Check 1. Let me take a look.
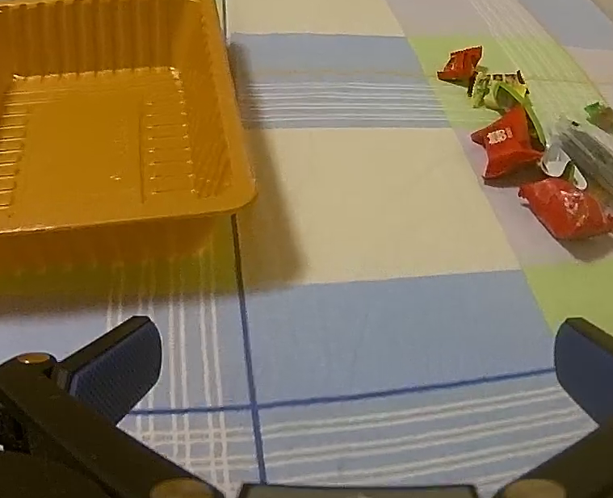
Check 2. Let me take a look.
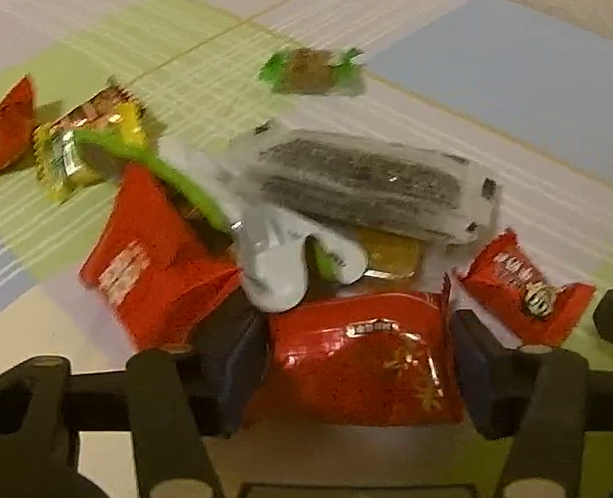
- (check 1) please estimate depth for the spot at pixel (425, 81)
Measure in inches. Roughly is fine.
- 20 inches
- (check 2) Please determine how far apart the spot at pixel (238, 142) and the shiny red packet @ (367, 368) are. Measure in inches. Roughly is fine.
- 4 inches
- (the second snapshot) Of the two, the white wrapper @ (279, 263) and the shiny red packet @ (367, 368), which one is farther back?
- The white wrapper
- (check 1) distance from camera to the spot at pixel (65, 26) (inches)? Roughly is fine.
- 18 inches
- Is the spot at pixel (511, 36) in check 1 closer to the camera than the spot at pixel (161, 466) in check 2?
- No
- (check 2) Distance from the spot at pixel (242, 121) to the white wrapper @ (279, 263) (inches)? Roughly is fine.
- 4 inches
